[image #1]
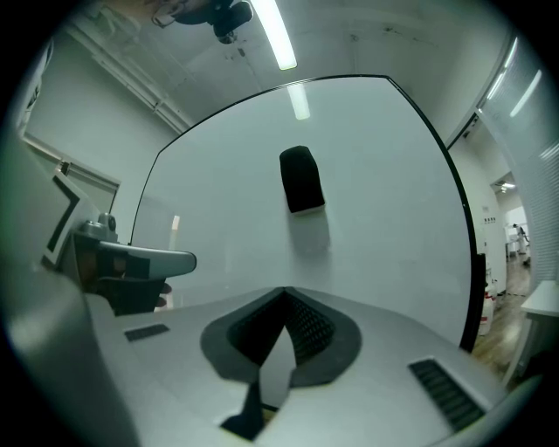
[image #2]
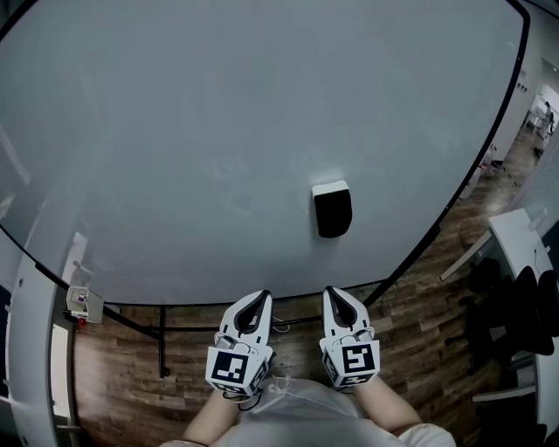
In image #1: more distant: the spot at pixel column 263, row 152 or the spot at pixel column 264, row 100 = spot at pixel column 264, row 100
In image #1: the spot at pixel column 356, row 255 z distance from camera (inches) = 6.6
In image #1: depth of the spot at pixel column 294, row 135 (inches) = 9.9
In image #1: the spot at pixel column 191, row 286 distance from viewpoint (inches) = 9.7
